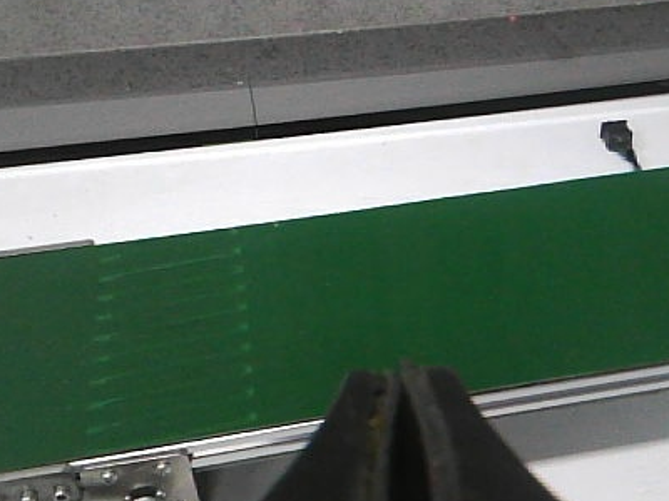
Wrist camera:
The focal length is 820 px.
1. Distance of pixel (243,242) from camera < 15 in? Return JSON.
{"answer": false}
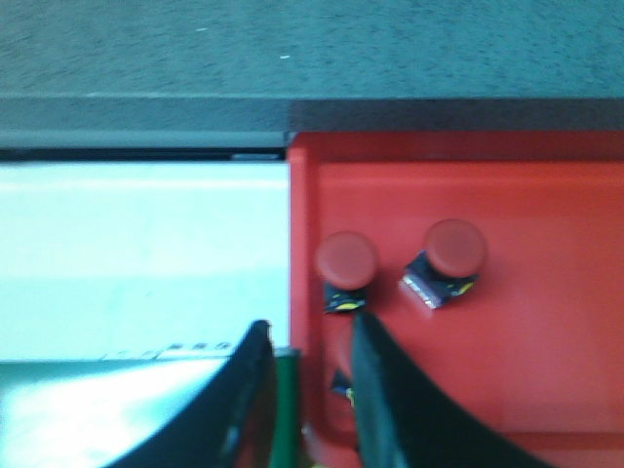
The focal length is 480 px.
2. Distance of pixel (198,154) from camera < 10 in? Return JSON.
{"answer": false}
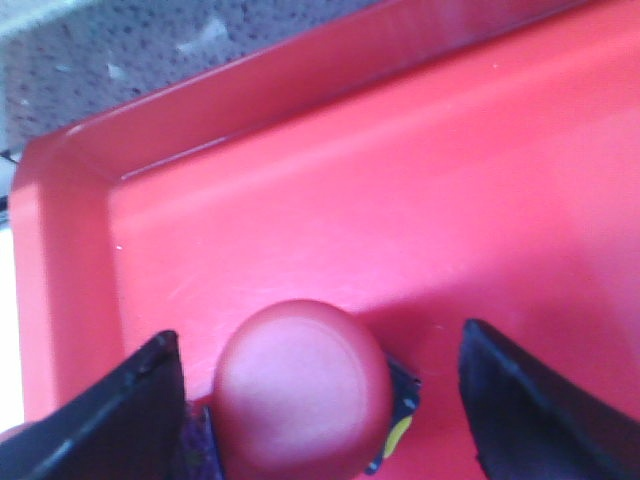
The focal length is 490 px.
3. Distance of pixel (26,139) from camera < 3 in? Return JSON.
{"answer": false}
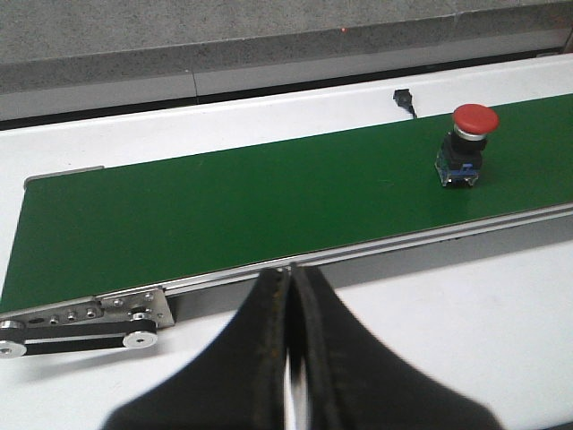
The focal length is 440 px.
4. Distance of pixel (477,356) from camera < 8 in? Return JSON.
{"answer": false}
